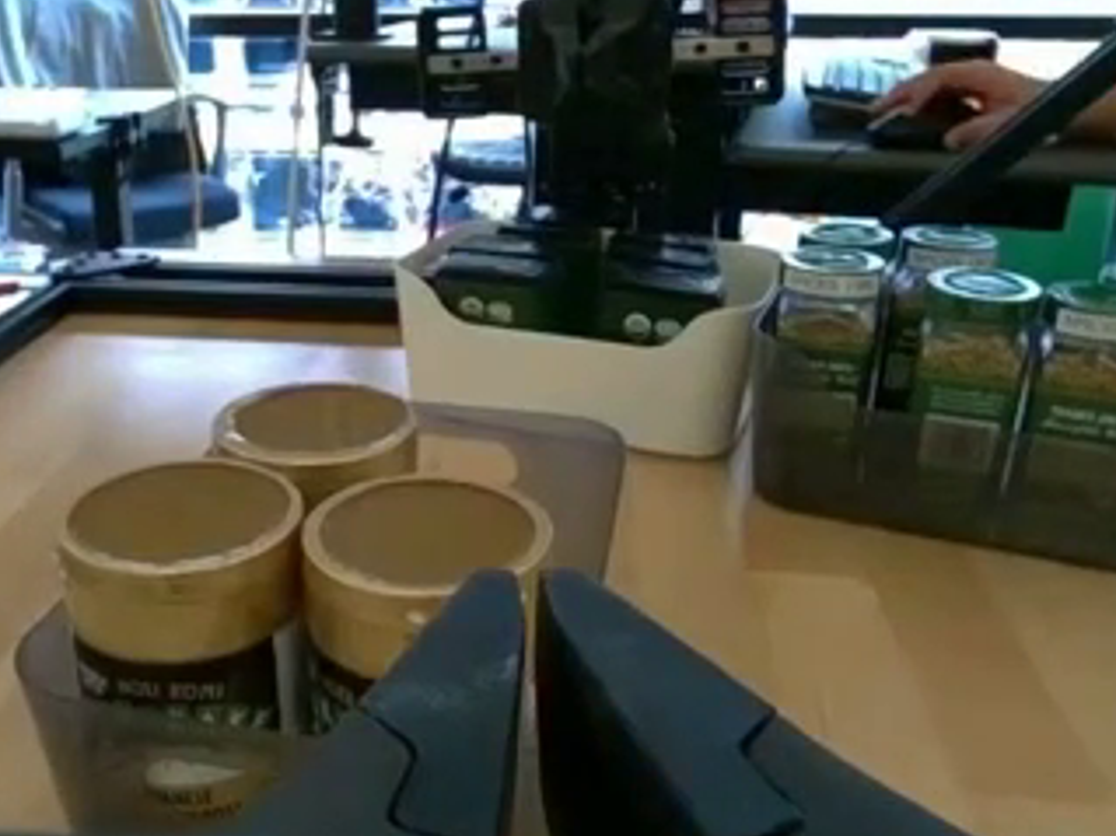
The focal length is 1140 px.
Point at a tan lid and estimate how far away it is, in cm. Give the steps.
Position in the image: (176, 547)
Endpoints: (61, 561), (295, 561)
Size in pixels = 295 − 61 = 234 px
Actual size ≈ 5.2 cm
Depth = focal length × actual size ÷ size in pixels = 1140 × 5.2 ÷ 234 = 25.3 cm
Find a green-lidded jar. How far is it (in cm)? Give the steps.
Position in the image: (984, 302)
Endpoints: (960, 469), (986, 272)
Size in pixels = √((986 − 960)² + (469 − 272)²) = 199 px
Actual size ≈ 8.4 cm
Depth = focal length × actual size ÷ size in pixels = 1140 × 8.4 ÷ 199 = 48.1 cm
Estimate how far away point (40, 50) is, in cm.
262.6
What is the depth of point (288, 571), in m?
0.26
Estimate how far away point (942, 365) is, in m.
0.47
